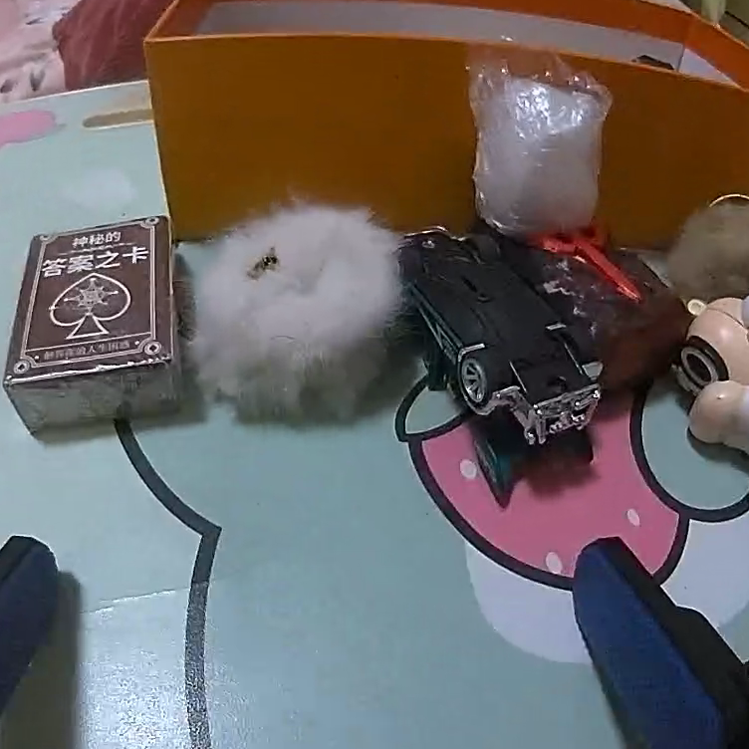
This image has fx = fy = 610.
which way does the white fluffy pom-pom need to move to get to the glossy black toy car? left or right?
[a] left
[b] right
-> b
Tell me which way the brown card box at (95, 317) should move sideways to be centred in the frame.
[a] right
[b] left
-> a
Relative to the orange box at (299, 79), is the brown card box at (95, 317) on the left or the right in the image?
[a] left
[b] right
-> a
